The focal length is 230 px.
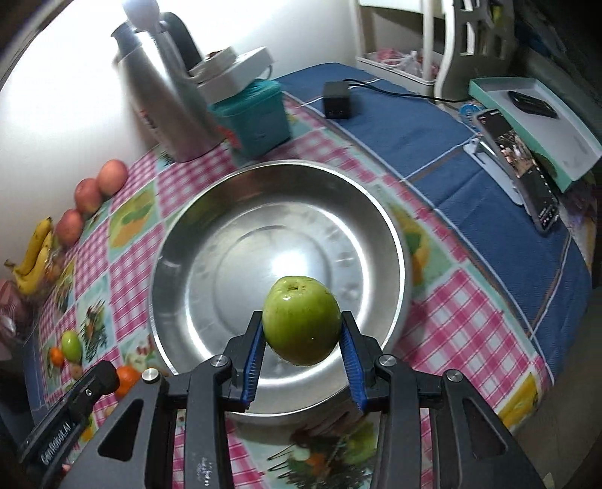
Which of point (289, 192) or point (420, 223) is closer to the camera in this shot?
point (420, 223)

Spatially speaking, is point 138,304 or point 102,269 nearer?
point 138,304

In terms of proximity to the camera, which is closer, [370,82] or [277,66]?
[370,82]

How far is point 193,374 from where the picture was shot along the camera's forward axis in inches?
2.69

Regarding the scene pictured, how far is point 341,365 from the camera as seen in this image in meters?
0.156

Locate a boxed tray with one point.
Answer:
(534, 124)

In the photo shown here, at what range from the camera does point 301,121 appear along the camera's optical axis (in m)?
0.300

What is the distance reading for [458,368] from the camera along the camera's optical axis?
13.4cm

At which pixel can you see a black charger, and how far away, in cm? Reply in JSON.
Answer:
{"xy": [338, 100], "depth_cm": 25.8}

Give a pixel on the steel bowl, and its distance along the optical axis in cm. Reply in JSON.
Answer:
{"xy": [211, 196], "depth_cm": 22.7}

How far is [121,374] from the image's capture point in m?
0.159

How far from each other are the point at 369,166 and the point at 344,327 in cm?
20.2

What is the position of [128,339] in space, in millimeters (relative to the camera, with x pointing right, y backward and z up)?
(-204, -207, -96)

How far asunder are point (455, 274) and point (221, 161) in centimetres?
31.6

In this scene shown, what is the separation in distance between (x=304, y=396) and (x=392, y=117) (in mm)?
356

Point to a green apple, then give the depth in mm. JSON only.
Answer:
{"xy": [301, 325], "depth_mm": 92}

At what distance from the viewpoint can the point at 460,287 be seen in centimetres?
16.6

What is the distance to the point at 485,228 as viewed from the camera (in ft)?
0.597

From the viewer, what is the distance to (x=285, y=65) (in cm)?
38.5

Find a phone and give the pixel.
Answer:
[527, 166]

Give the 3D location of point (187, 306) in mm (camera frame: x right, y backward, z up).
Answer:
(-112, -208, -47)

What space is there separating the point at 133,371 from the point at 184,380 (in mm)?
182
